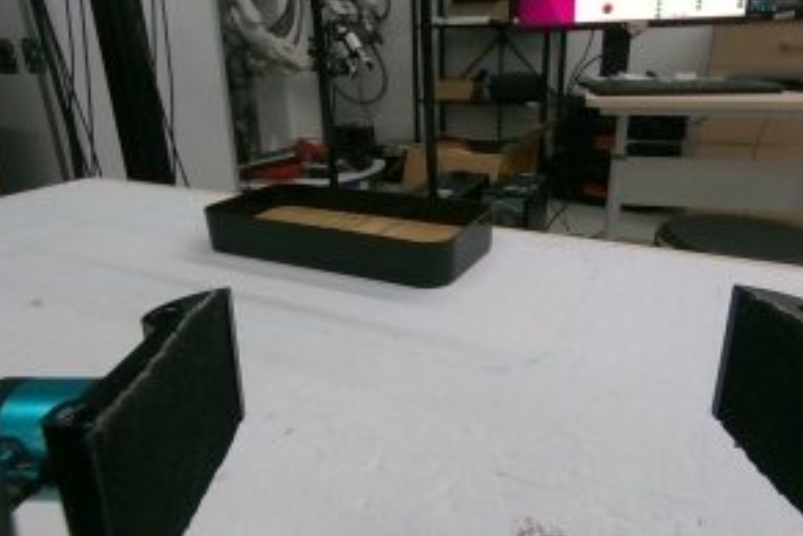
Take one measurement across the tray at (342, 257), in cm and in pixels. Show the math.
Physical span ≈ 20.3 cm
Opposite edges: (206, 222), (491, 245)
Span in the image = √((491 − 206)² + (245 − 222)²) = 286 px
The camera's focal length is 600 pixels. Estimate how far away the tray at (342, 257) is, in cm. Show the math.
Depth = focal length × physical span / span in the image = 600 × 20.3 / 286 = 42.6 cm
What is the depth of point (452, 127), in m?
3.314
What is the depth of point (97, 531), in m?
0.063
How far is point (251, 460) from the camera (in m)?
0.222
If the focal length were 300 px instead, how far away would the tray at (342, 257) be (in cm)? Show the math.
Depth = focal length × physical span / span in the image = 300 × 20.3 / 286 = 21.3 cm
